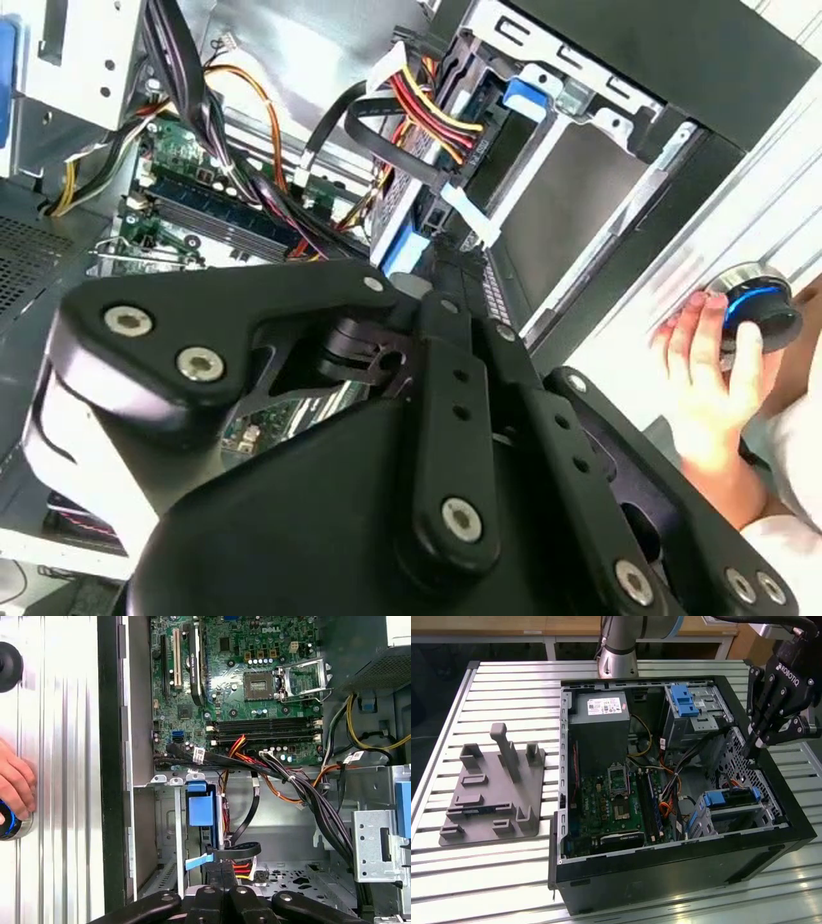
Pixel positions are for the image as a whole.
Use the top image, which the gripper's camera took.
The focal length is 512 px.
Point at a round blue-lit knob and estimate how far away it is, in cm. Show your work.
Location: (757, 302)
Edges: (744, 263), (765, 352)
Size in the image = sqrt((765 - 744)^2 + (352 - 263)^2) = 91 px
True size: about 7.5 cm
Distance from the camera = focal length * true size / size in the image = 512 * 7.5 / 91 = 42.2 cm
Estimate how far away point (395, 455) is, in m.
0.077
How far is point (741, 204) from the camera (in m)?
0.399
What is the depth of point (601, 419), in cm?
11.0
